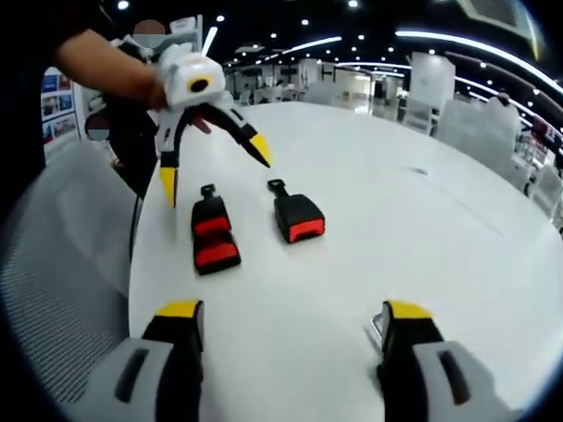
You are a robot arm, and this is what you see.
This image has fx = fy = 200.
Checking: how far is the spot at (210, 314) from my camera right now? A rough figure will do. 16 centimeters from the camera.
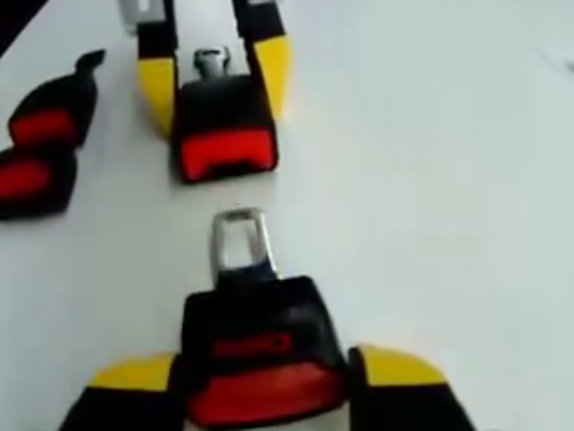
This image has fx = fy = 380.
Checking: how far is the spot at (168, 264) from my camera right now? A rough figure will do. 16 centimeters from the camera.
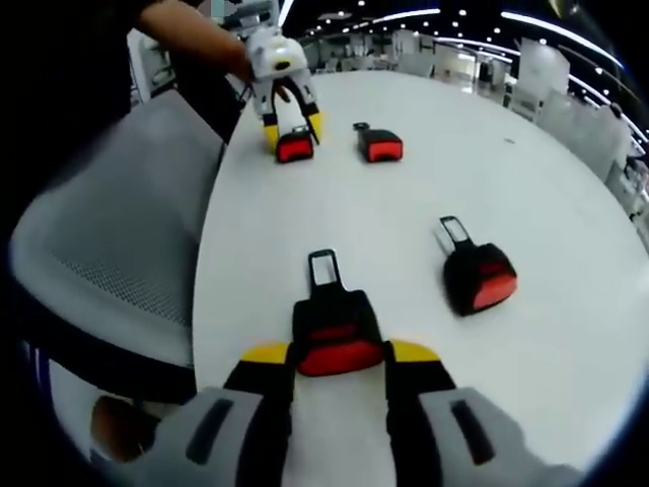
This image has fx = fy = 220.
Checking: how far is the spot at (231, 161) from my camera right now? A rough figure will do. 31 centimeters from the camera.
